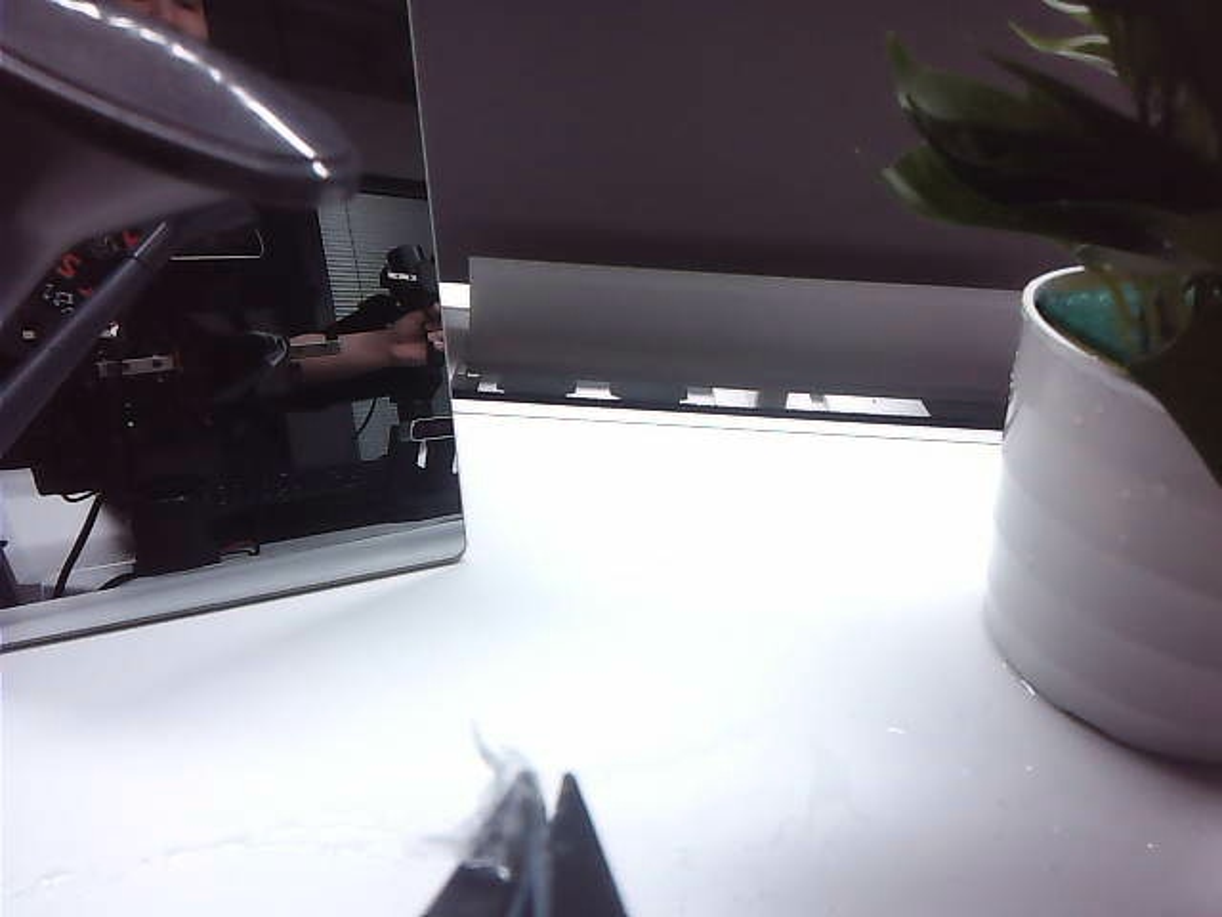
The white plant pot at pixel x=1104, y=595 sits 28.0 centimeters from the camera.
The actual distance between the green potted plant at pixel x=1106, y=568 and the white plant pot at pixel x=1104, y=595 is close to 1.1 centimeters.
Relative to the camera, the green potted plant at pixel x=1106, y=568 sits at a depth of 27.5 centimeters.
